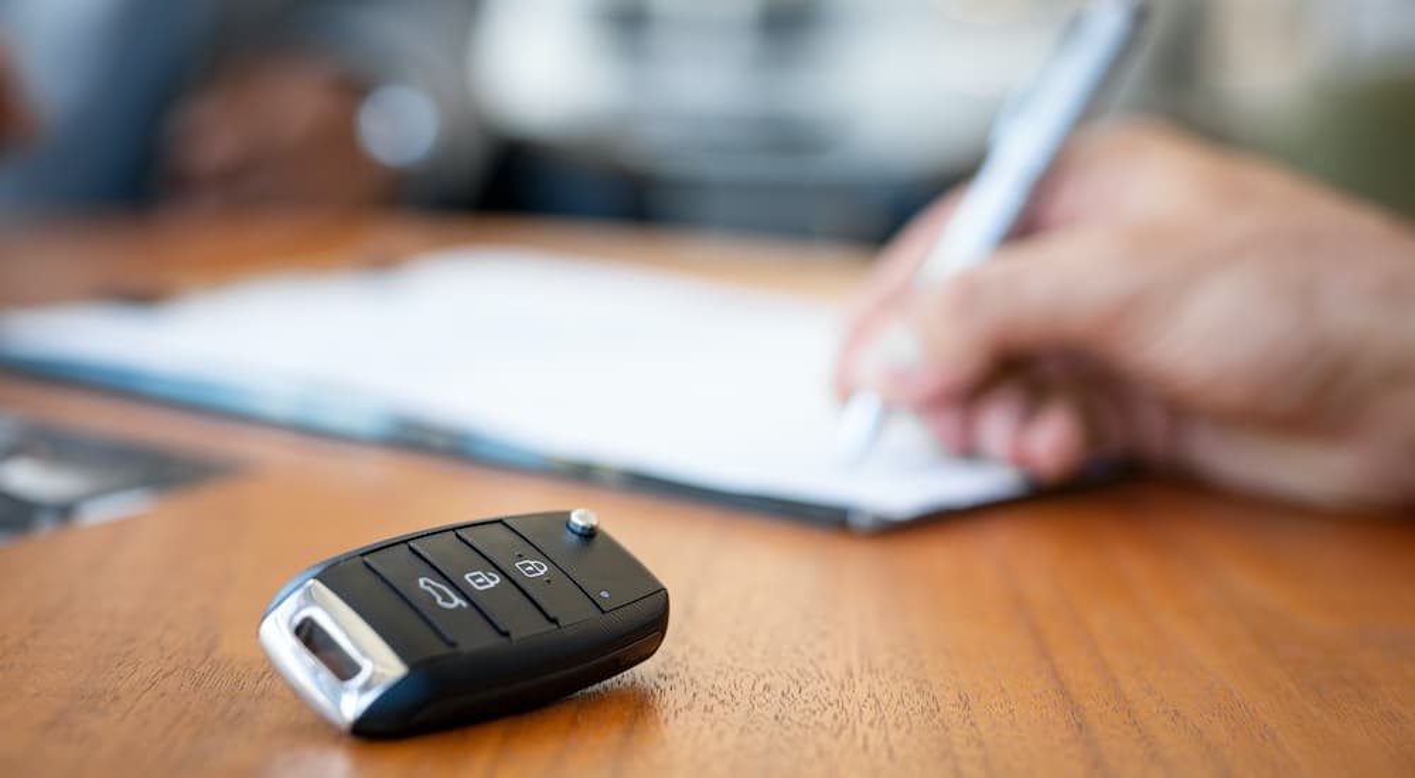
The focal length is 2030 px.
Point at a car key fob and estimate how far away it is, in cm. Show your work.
Location: (464, 621)
Opposite edges: (266, 652), (665, 590)
Apparent span = √((665 − 266)² + (652 − 590)²) = 404 px
Real span ≈ 6.2 cm
Distance from the camera = focal length × real span / apparent span = 2030 × 6.2 / 404 = 31.2 cm
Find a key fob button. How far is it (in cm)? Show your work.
Location: (589, 560)
Opposite edges: (507, 519), (648, 594)
Apparent span = √((648 − 507)² + (594 − 519)²) = 160 px
Real span ≈ 2.7 cm
Distance from the camera = focal length × real span / apparent span = 2030 × 2.7 / 160 = 34.3 cm
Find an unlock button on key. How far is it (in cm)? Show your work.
Location: (484, 584)
Opposite edges: (419, 538), (545, 631)
Apparent span = √((545 − 419)² + (631 − 538)²) = 157 px
Real span ≈ 2.5 cm
Distance from the camera = focal length × real span / apparent span = 2030 × 2.5 / 157 = 32.3 cm
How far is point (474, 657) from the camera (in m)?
0.305
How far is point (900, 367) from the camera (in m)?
0.481
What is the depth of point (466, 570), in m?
0.323
